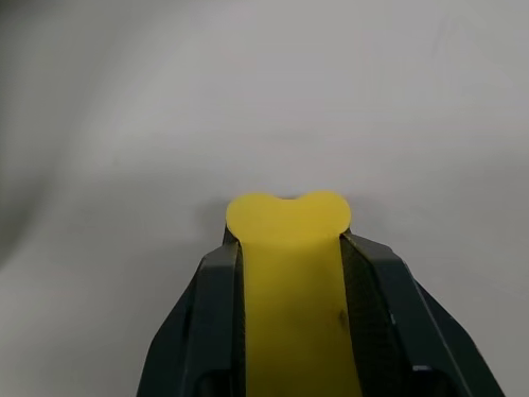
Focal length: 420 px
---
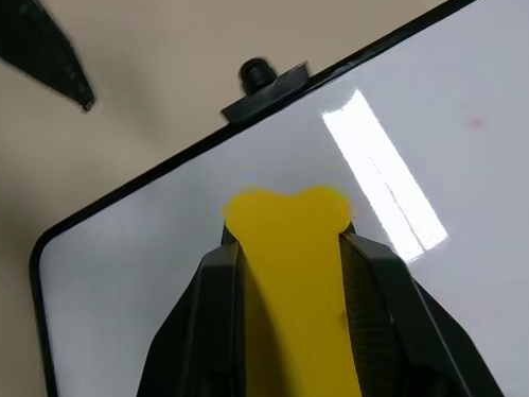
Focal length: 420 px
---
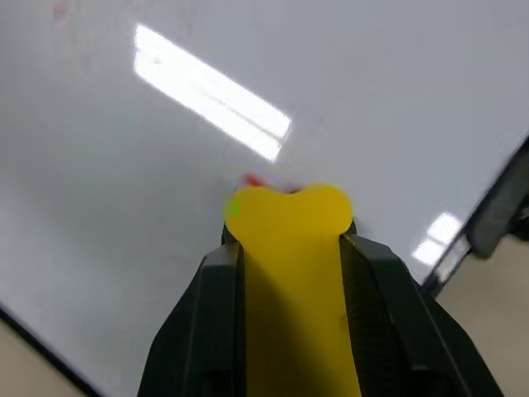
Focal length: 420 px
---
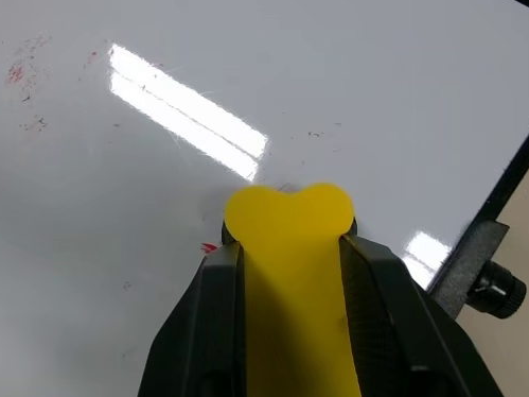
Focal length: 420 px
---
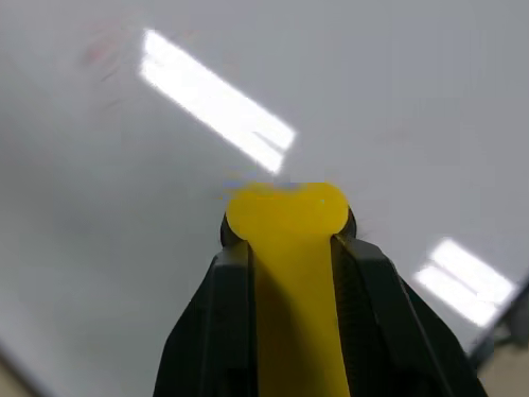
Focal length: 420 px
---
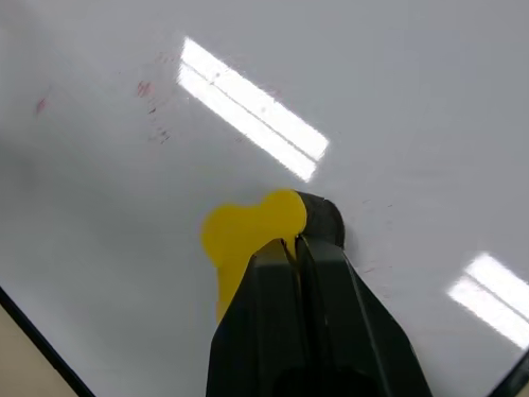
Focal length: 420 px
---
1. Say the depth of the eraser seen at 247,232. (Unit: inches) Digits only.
4
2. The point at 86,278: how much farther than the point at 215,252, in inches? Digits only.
2
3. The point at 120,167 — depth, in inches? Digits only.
6
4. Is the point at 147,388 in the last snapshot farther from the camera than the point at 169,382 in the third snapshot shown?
Yes
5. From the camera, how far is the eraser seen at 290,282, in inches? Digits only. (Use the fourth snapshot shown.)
4
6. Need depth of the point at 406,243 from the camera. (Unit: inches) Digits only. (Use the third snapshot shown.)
5
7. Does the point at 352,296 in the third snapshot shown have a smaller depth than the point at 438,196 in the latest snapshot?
Yes
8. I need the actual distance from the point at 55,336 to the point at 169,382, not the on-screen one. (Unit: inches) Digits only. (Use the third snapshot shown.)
4
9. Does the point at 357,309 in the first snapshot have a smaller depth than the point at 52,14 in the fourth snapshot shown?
Yes
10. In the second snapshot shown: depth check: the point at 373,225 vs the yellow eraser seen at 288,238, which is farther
point at 373,225
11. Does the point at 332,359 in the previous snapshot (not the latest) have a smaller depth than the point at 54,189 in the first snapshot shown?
Yes
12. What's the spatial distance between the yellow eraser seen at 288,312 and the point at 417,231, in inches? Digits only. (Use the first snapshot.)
2
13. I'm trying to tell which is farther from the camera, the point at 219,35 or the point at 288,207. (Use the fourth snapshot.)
point at 219,35
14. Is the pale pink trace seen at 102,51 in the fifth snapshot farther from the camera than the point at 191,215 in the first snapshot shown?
Yes
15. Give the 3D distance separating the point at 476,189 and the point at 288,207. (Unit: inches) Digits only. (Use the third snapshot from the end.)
2
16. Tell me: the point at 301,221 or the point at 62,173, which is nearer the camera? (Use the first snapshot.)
point at 301,221
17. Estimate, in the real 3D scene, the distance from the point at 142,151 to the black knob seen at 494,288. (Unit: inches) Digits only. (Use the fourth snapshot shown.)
4
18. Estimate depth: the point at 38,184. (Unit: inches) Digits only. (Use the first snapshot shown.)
5
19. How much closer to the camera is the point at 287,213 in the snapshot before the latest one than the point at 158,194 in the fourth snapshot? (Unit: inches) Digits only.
1
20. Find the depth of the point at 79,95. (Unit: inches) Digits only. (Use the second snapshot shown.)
5
